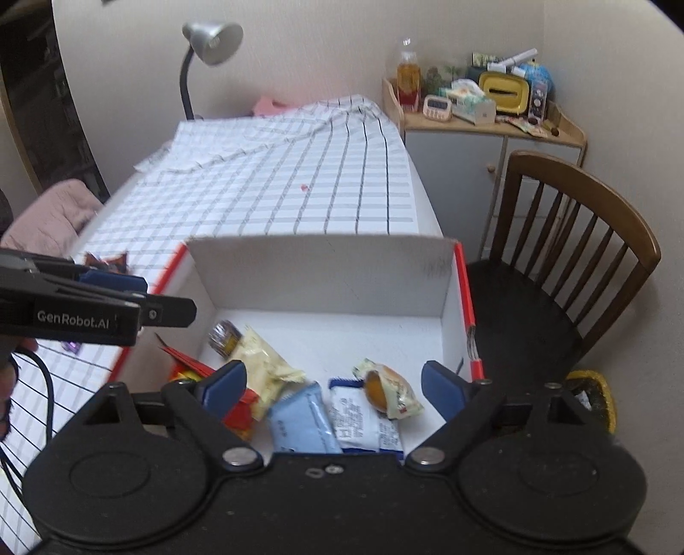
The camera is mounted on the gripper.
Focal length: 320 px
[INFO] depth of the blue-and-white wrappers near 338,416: 261 mm.
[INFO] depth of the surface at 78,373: 326 mm.
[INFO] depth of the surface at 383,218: 485 mm.
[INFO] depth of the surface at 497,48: 747 mm.
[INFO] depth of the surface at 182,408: 73 mm.
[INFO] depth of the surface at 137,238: 532 mm.
